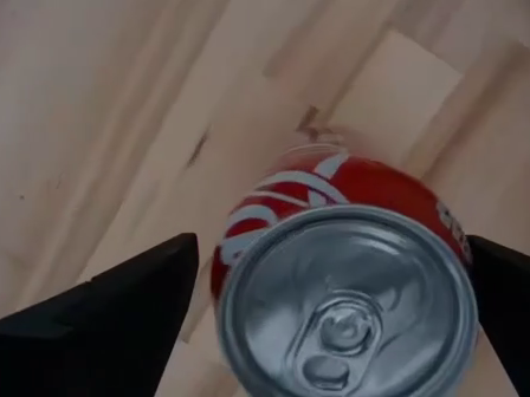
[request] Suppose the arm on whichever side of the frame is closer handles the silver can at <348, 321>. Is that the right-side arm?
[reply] yes
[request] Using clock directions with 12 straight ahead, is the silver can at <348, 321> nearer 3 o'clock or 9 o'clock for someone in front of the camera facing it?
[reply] 9 o'clock
